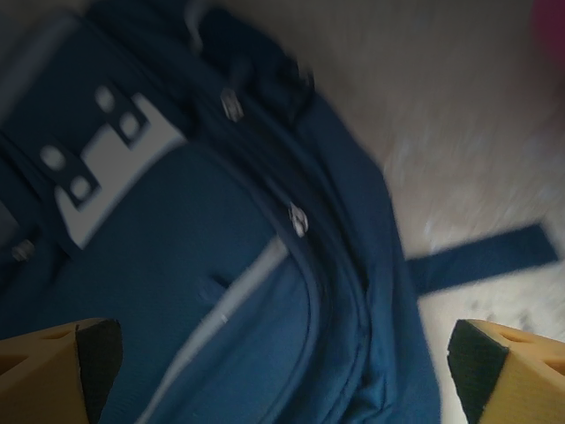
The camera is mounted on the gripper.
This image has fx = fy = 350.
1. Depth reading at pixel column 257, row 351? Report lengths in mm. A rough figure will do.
About 167 millimetres.
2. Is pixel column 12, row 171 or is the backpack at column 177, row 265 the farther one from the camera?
Pixel column 12, row 171.
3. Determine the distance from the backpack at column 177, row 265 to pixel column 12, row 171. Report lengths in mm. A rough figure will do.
About 189 millimetres.
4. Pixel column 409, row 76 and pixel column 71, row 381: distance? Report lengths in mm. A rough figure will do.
About 247 millimetres.
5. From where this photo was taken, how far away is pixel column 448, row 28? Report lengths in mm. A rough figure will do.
About 236 millimetres.
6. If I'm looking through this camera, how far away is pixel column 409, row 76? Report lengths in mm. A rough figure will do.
About 237 millimetres.
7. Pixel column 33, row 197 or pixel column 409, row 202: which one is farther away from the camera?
Pixel column 33, row 197.
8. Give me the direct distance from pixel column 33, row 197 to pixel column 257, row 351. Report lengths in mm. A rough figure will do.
About 219 millimetres.
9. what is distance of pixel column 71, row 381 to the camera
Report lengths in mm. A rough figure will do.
About 75 millimetres.
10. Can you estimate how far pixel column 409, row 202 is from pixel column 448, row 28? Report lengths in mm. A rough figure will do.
About 127 millimetres.
